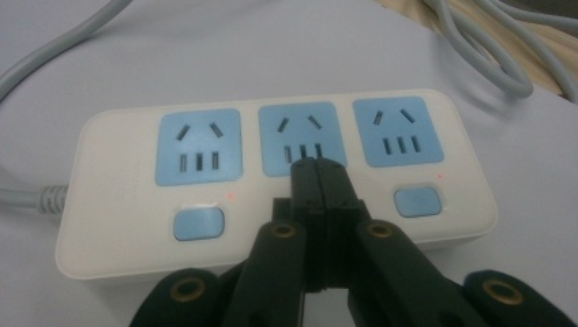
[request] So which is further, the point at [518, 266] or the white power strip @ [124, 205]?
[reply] the point at [518, 266]
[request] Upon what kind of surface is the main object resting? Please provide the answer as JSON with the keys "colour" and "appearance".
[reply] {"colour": "pale grey or white", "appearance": "smooth and plain"}
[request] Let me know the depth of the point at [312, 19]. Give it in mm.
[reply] 203 mm
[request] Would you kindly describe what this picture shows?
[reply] A dark robotic gripper is positioned over a white power strip with blue socket panels and blue switches, which rests on a pale surface with grey cables nearby.
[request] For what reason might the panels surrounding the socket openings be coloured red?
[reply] The panels are blue, not red.
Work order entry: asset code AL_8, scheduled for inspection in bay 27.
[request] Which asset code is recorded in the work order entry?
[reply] AL_8
